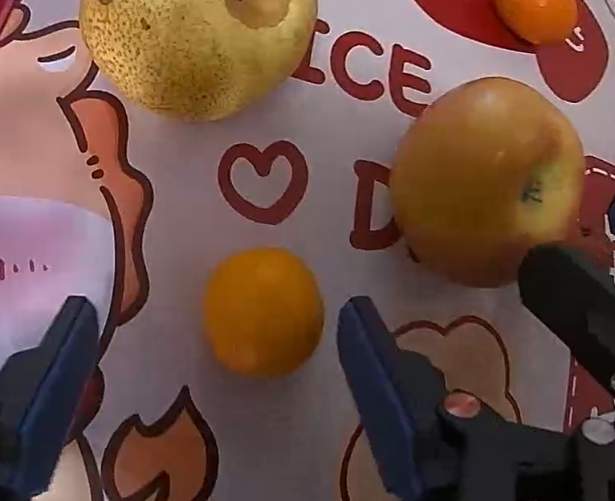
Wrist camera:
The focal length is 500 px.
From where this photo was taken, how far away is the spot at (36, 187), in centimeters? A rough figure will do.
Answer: 13
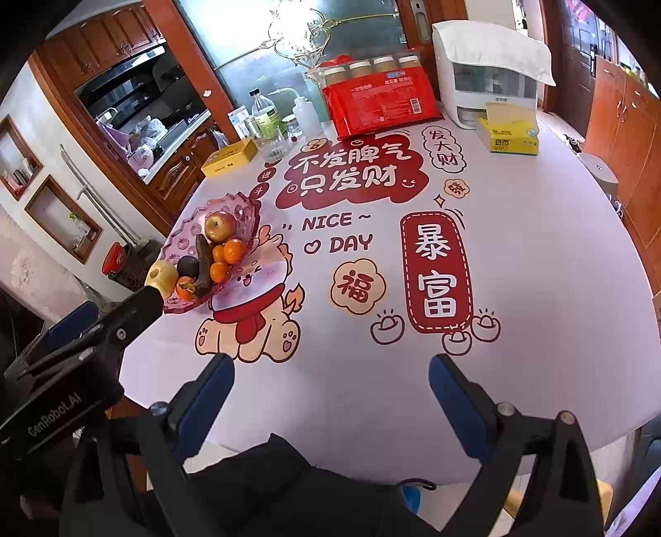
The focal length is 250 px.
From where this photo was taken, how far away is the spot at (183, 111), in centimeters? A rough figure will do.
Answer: 146
